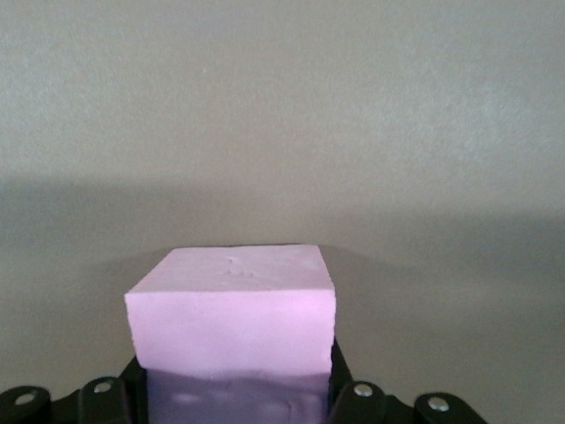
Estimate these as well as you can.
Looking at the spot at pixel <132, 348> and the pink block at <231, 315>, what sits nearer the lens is the pink block at <231, 315>.
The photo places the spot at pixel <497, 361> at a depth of 7.5 inches.
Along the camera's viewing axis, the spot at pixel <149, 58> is 6.6 inches out.
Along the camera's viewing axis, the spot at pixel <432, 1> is 6.7 inches out.
